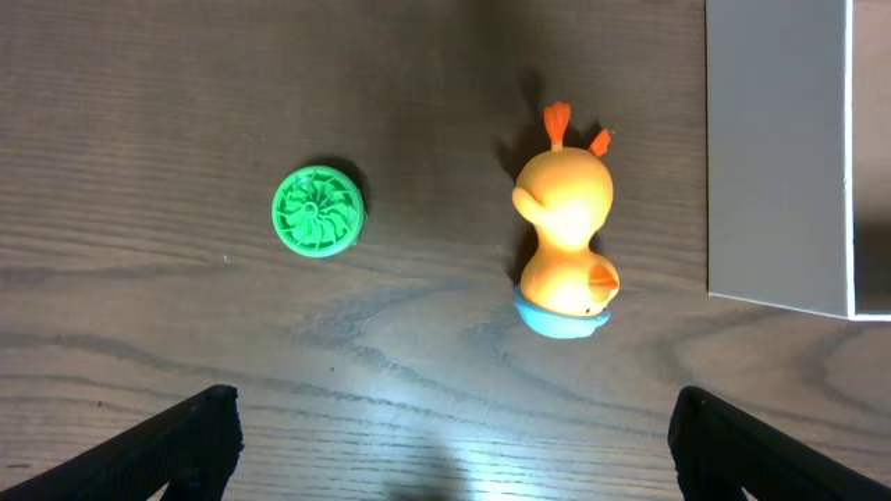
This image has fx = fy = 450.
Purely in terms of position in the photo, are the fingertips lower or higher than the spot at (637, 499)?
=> Higher
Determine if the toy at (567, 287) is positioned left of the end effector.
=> Nope
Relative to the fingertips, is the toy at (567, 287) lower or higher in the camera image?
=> Higher
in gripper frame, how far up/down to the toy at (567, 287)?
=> Down by 0.047 meters
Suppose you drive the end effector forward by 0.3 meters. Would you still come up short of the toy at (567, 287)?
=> Nope
